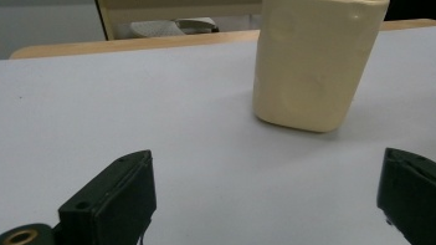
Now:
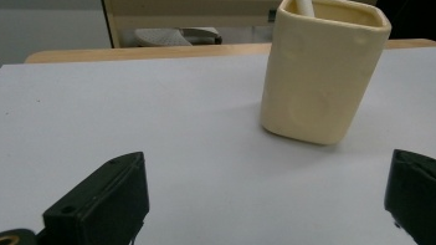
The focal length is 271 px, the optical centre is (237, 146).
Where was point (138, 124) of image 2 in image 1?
[125, 118]
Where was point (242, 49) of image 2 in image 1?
[236, 36]
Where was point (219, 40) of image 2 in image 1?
[216, 30]
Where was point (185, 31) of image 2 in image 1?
[182, 23]
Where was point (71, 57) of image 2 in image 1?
[58, 52]
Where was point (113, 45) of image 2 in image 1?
[108, 39]
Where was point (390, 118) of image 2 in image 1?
[391, 102]
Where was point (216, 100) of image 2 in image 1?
[207, 89]
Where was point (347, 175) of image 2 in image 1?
[345, 164]
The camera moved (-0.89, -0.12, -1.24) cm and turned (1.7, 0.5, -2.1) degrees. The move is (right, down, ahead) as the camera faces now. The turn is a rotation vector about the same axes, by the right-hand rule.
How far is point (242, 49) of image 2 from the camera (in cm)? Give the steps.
In image 1: (236, 36)
Lens distortion: small
Without the rotation = (236, 36) rotated by (-1.7, -0.5, 2.1) degrees = (237, 45)
Parallax in x = 237 - 242 = -5 px, too small to triangulate
Depth by eye: about 47.5 cm
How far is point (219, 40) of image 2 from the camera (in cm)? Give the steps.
In image 1: (216, 30)
Lens distortion: small
Without the rotation = (216, 30) rotated by (-1.7, -0.5, 2.1) degrees = (218, 39)
Parallax in x = 218 - 219 = -1 px, too small to triangulate
Depth by eye: about 201.9 cm
